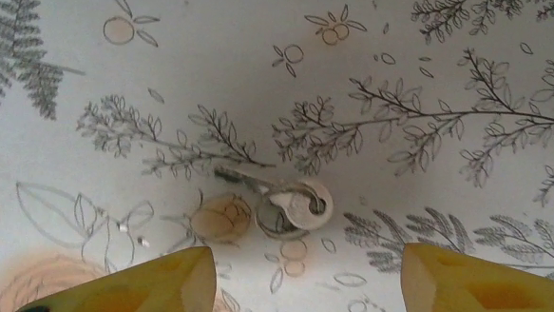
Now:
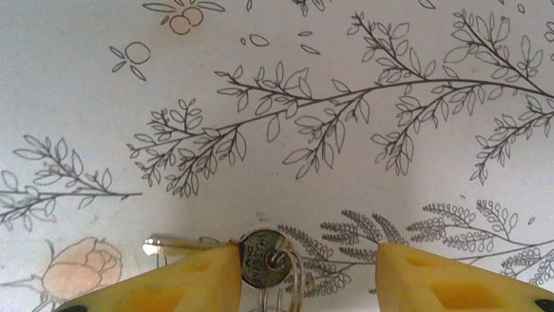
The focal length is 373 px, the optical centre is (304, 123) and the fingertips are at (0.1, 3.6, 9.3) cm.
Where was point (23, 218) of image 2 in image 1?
[186, 169]
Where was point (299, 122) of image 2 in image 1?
[407, 130]
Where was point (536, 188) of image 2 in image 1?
out of view
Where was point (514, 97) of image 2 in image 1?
out of view
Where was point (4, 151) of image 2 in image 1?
[181, 115]
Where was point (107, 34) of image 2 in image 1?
[274, 36]
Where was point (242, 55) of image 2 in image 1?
[373, 69]
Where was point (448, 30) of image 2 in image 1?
[540, 74]
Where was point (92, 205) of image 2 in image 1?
[237, 169]
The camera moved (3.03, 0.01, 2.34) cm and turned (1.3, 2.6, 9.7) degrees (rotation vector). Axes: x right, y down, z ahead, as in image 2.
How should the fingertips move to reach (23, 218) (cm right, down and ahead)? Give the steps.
Match in image 1: (186, 169)
Lens distortion: small
Without the rotation = (186, 169) rotated by (-1.3, -2.6, -9.7) degrees = (177, 199)
Disparity in x = 177 - 23 = 154 px
Pixels from centre = 177 - 304 = -127 px
Depth = (focal length · move right - pixels from centre · move ahead) / disparity = (373 · 3.03 - (-127) · 2.34) / 154 = (1130.19 - (-297.18)) / 154 = 1427.37 / 154 = 9.3 cm
Right of the camera = (x - centre x) · depth / focal length = (23 - 304) · 9.3 / 373 = -7.0 cm
Down from the camera = (y - centre y) · depth / focal length = (218 - 123) · 9.3 / 373 = 2.4 cm
From the fingertips = (right, down, depth) - fingertips = (-7.0, 2.4, 9.3) - (0.1, 3.6, 9.3) = (-7.1, -1.2, 0.0) cm
Between the fingers? no
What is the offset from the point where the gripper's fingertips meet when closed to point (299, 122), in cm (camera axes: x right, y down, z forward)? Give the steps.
Match in image 1: (407, 130)
Lens distortion: small
Without the rotation = (407, 130) rotated by (-1.3, -2.6, -9.7) degrees = (390, 122)
Disparity in x = 390 - 299 = 91 px
Pixels from centre = 390 - 304 = 86 px
Depth = (focal length · move right - pixels from centre · move ahead) / disparity = (373 · 3.03 - 86 · 2.34) / 91 = (1130.19 - 201.24) / 91 = 928.95 / 91 = 10.2 cm
Right of the camera = (x - centre x) · depth / focal length = (299 - 304) · 10.2 / 373 = -0.1 cm
Down from the camera = (y - centre y) · depth / focal length = (122 - 123) · 10.2 / 373 = 0.0 cm
From the fingertips = (right, down, depth) - fingertips = (-0.1, 0.0, 10.2) - (0.1, 3.6, 9.3) = (-0.2, -3.6, 0.9) cm
Between the fingers? no
